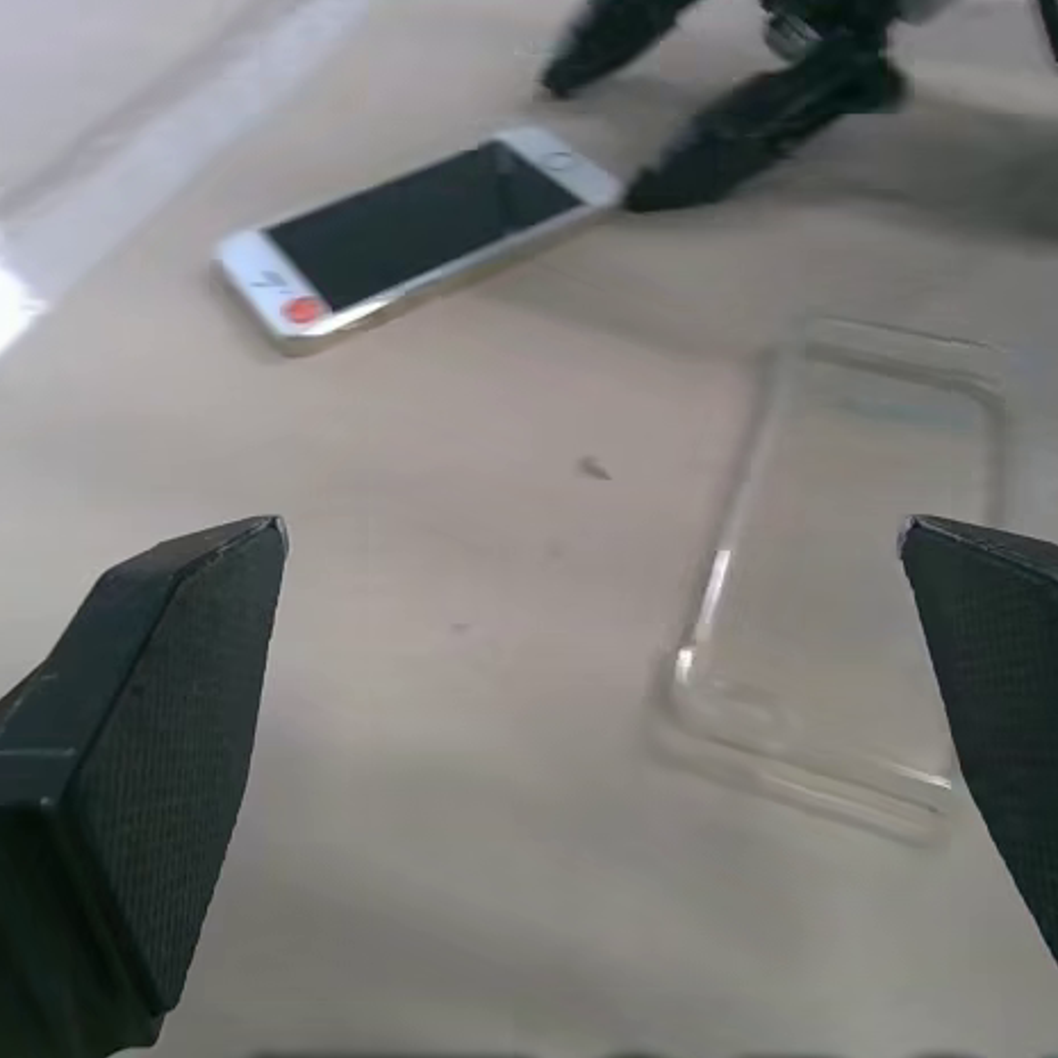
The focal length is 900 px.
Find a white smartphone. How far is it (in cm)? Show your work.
Location: (324, 274)
Opposite edges: (249, 302), (599, 167)
Size in the image = √((599 - 249)² + (302 - 167)²) = 375 px
Physical size ≈ 11.6 cm
Distance from the camera = focal length × physical size / size in the image = 900 × 11.6 / 375 = 27.8 cm
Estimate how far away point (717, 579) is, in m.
0.190
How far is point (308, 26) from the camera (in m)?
0.359
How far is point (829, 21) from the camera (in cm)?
25.7
